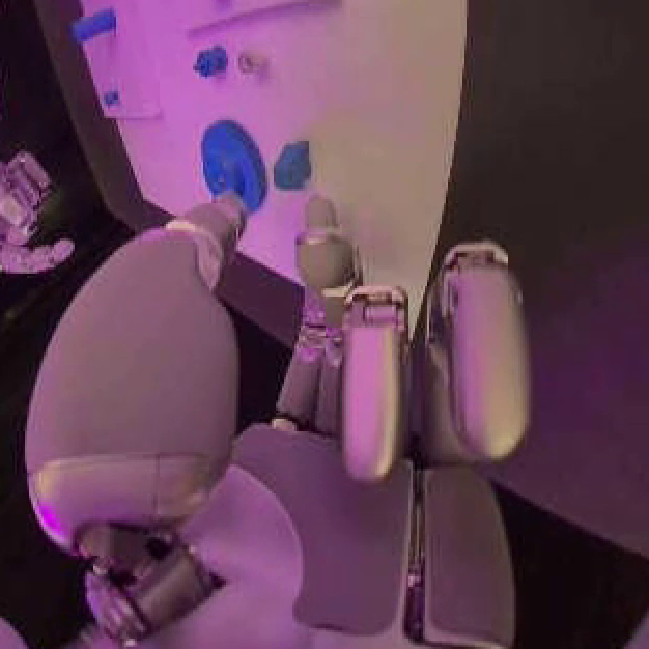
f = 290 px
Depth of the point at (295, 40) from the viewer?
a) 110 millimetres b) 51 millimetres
a
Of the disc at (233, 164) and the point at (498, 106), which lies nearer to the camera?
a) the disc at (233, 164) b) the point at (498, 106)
b
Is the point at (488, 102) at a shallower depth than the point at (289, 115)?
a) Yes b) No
a
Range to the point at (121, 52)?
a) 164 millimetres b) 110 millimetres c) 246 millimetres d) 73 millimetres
a
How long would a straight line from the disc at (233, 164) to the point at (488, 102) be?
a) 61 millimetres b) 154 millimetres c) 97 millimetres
b
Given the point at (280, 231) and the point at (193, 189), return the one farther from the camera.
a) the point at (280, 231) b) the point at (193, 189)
b
